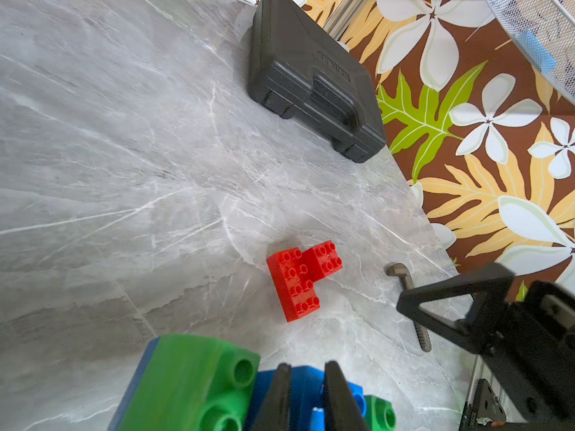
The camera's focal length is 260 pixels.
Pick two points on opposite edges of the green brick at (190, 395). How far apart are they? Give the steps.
Actual span ≈ 3.9 cm
Opposite edges: (139, 381), (247, 411)
Span in pixels = √((247 − 139)² + (411 − 381)²) = 112 px
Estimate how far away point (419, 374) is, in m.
0.357
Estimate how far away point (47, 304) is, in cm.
15.8
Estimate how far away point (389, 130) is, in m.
0.645
